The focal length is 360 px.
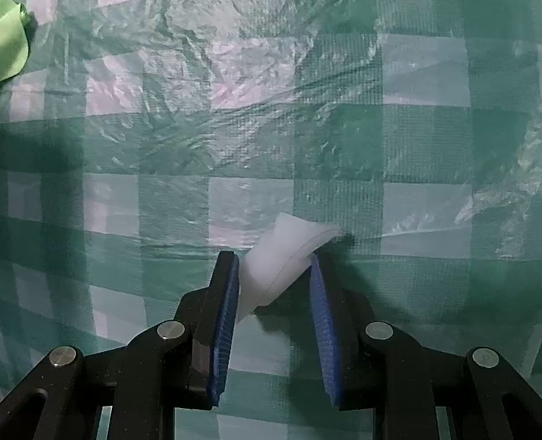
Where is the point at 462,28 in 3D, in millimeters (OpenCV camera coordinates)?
(78, -75, 114)

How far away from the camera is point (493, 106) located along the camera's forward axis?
0.12 m

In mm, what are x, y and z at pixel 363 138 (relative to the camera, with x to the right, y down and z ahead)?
(36, -31, 131)

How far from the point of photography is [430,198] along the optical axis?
0.13 m

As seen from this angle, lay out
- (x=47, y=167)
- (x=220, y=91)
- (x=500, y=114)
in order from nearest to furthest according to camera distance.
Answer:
1. (x=500, y=114)
2. (x=220, y=91)
3. (x=47, y=167)

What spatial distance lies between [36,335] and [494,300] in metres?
0.26

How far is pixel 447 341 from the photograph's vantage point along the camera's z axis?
0.13m

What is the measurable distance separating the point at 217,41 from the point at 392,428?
0.15 metres

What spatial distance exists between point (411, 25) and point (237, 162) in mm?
91

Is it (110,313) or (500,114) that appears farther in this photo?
(110,313)

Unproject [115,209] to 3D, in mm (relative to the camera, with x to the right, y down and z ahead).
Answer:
(-75, -4, 160)

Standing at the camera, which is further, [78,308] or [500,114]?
[78,308]

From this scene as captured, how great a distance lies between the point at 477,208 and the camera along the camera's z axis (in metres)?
0.12

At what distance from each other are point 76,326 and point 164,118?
0.13m

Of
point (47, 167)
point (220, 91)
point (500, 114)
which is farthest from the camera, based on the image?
point (47, 167)

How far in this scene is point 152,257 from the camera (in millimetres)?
159

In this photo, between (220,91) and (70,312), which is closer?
(220,91)

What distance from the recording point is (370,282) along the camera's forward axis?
138mm

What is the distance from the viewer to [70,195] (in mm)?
167

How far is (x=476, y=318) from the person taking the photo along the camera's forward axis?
12.8cm

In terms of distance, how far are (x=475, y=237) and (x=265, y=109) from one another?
0.324ft

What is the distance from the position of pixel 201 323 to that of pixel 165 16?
13.7cm

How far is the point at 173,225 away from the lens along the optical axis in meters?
0.15
